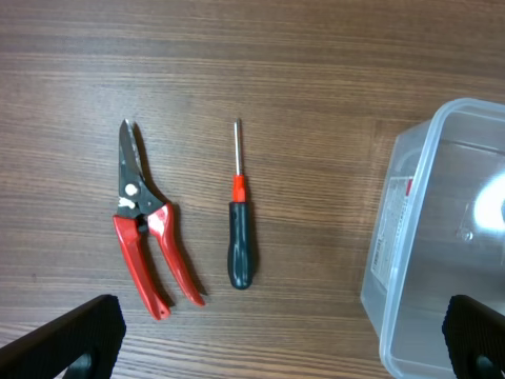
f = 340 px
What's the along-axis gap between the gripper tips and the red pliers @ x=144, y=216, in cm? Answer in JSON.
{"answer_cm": 18.4}

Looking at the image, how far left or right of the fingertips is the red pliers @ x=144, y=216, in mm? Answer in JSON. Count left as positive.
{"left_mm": 123}

